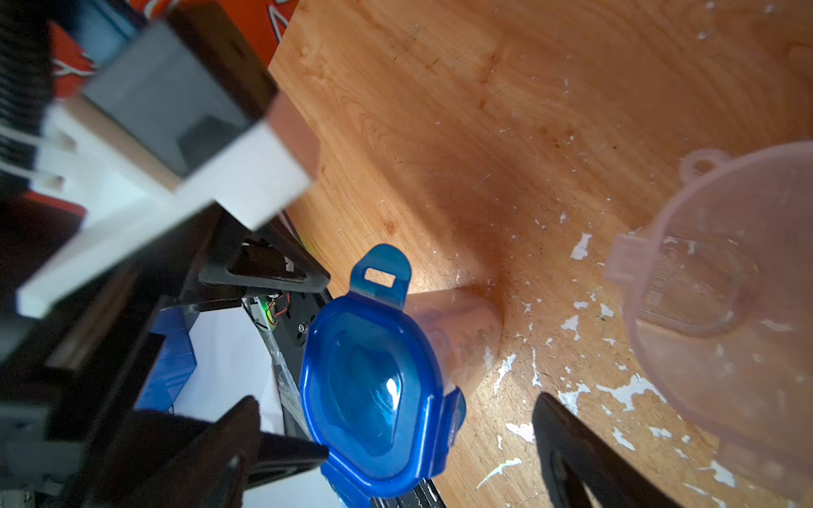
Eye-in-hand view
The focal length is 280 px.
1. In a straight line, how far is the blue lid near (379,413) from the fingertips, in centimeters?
Estimated at 3.9 cm.
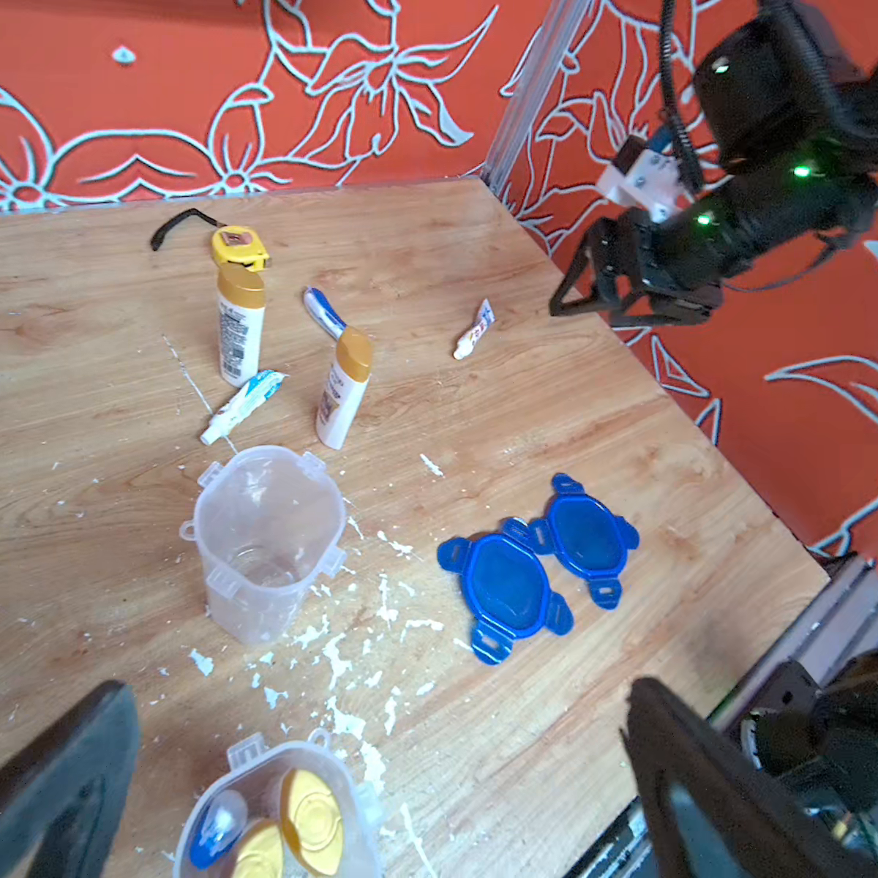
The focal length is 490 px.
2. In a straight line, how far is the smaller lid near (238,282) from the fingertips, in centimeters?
Estimated at 35.1 cm.
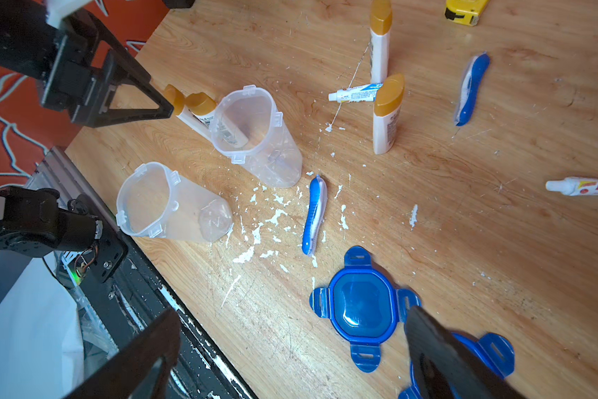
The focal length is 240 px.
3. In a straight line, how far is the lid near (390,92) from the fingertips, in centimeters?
Estimated at 22.2 cm.
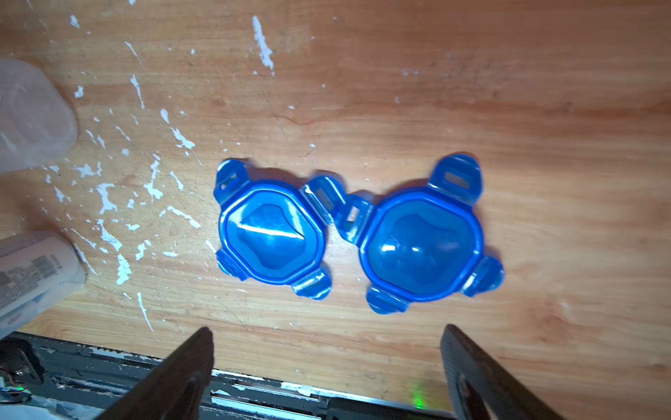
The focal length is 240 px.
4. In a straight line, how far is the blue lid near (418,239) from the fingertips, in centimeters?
Estimated at 10.0 cm.
